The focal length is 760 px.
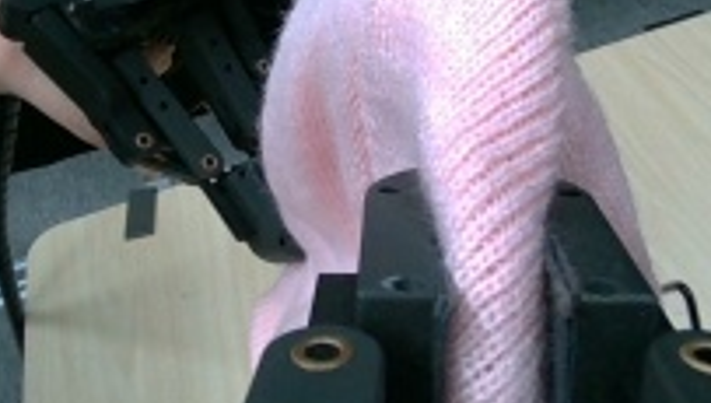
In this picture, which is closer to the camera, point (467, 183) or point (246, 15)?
point (467, 183)

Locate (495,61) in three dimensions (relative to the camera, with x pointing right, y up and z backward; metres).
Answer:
(0.015, 0.015, -0.081)

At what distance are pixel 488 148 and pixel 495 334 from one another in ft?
0.065

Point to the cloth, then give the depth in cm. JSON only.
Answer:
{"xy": [478, 334], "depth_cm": 8.0}

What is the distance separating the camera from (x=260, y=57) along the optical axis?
0.262m

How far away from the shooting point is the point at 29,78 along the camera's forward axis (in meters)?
0.260

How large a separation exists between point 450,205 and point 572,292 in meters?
0.016

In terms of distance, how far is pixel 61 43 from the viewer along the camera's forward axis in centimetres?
23.1

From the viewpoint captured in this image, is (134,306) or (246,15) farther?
(134,306)

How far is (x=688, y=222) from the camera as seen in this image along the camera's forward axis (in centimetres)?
47.5

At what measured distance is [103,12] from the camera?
0.226 m

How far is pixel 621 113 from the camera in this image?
21.23 inches

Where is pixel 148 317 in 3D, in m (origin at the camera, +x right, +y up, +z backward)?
(-0.133, -0.075, -0.505)

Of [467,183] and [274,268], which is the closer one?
[467,183]

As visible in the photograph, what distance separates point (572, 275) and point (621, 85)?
0.518 metres

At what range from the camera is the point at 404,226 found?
8.9cm

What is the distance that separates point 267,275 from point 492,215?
434 mm

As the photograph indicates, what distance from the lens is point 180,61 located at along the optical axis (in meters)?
0.264
